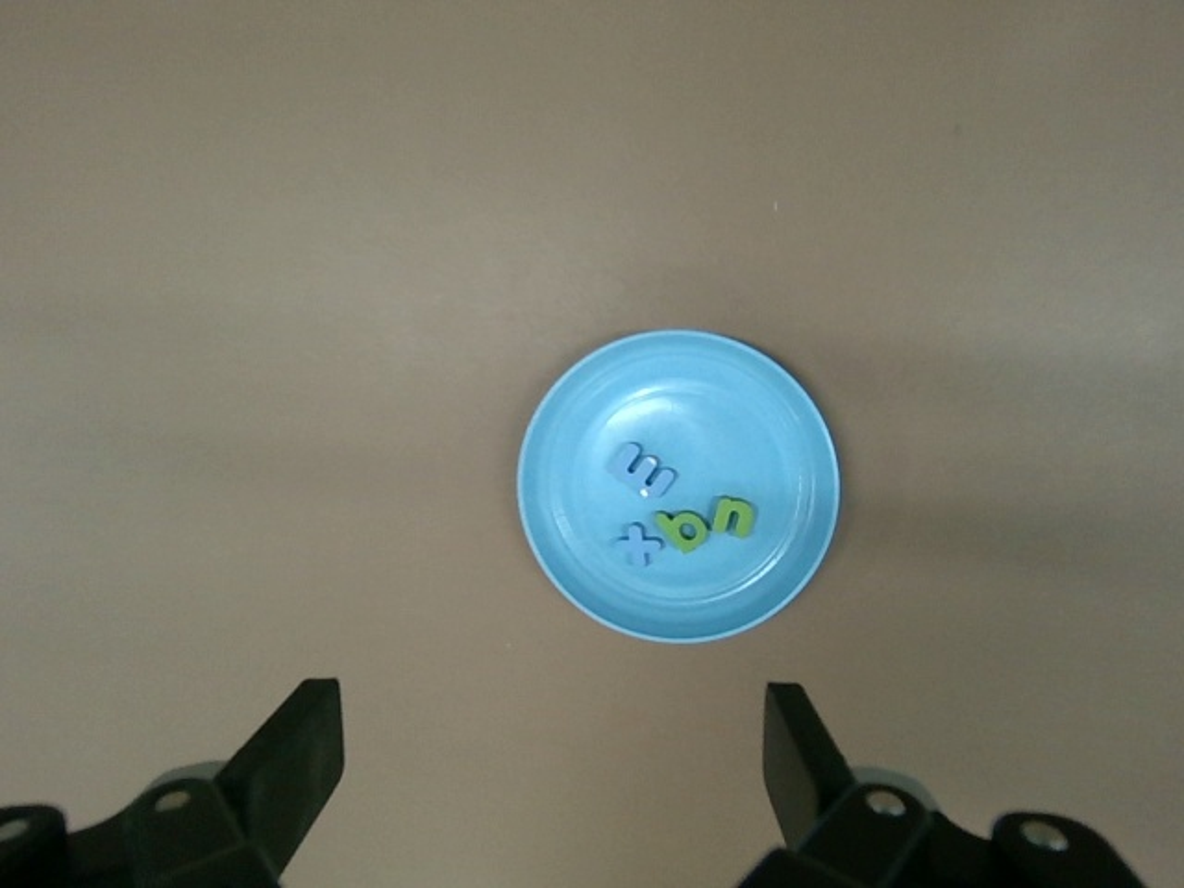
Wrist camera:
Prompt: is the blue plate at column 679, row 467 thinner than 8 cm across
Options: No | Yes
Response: No

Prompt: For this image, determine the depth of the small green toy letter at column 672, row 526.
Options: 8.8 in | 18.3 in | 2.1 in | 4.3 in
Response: 18.3 in

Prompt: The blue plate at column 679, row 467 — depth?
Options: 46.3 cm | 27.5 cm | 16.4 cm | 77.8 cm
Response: 46.3 cm

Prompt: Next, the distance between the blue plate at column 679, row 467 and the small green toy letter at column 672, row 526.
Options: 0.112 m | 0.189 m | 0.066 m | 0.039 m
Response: 0.039 m

